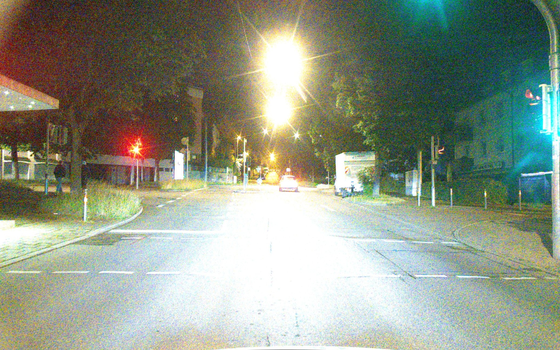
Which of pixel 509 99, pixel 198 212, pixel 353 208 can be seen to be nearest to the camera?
pixel 198 212

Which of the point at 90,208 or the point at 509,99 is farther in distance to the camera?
the point at 509,99

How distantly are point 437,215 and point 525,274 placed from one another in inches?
425

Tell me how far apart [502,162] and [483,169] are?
372 centimetres

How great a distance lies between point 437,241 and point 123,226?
866cm

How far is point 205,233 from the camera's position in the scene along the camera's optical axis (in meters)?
12.3

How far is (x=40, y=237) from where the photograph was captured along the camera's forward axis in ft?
34.6

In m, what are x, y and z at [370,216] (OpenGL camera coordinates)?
(3.31, -1.64, -18.11)

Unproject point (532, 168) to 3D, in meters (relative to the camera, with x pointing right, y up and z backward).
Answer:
(17.59, 0.23, -33.36)

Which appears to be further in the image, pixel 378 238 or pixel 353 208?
pixel 353 208

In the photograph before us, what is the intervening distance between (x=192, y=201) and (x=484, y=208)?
14.6 metres

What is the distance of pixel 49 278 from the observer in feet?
22.9

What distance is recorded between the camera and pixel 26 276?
7100 mm

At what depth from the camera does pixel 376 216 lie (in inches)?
714

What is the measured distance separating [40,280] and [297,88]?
40.1 metres

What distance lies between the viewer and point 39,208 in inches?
721

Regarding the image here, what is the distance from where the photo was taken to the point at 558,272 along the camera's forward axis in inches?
303

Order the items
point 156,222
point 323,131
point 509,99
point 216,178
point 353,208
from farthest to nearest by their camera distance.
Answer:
1. point 216,178
2. point 323,131
3. point 509,99
4. point 353,208
5. point 156,222

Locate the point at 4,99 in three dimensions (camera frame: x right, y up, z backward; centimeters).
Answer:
(-632, 157, -1062)

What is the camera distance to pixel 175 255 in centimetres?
888

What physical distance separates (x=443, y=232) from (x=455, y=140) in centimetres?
3452

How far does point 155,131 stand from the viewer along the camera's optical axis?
50276 mm

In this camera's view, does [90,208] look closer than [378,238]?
No
